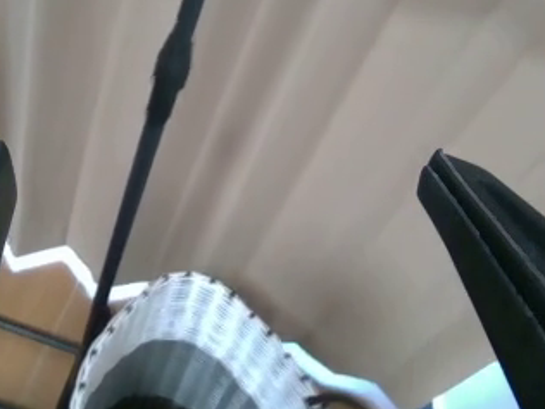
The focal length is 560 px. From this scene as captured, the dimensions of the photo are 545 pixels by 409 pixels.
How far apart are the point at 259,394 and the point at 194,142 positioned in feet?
1.388

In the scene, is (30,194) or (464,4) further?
(30,194)

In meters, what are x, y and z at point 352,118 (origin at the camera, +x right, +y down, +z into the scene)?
(0.123, -0.136, 0.916)

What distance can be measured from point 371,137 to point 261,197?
0.777ft

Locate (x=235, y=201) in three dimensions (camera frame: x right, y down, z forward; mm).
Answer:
(-73, -6, 1077)

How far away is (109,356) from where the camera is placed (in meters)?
0.679

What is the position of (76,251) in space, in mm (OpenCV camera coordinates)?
(-425, 103, 1179)

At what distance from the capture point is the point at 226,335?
0.844m

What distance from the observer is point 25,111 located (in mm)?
932

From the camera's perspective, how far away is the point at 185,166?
1.013 m

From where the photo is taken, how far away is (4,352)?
3.258ft

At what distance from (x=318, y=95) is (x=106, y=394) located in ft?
1.778

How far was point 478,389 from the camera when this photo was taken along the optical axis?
3.545ft

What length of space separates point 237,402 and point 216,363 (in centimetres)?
6.8

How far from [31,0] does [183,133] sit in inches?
12.62

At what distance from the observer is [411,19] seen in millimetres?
788

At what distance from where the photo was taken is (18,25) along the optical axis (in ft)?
2.637

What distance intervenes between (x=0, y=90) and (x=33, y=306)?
1.427ft

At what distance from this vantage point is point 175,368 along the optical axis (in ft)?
2.871
